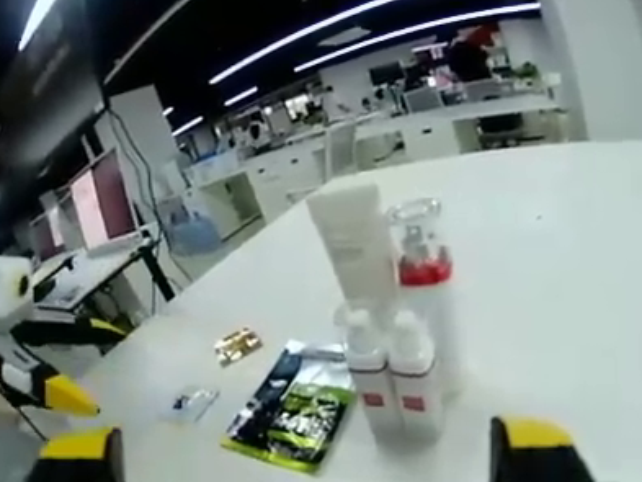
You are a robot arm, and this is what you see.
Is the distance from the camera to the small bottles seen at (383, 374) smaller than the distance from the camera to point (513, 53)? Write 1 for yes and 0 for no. 1
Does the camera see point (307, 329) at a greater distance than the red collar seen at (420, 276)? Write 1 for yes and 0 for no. 1
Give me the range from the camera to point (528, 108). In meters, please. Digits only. 2.017
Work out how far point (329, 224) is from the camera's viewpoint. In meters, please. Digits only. 0.253
